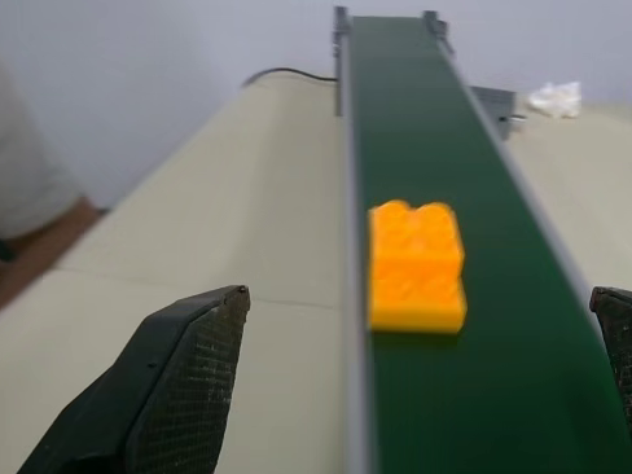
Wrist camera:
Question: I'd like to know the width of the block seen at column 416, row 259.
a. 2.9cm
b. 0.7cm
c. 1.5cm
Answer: a. 2.9cm

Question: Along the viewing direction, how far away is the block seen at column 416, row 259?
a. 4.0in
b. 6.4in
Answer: b. 6.4in

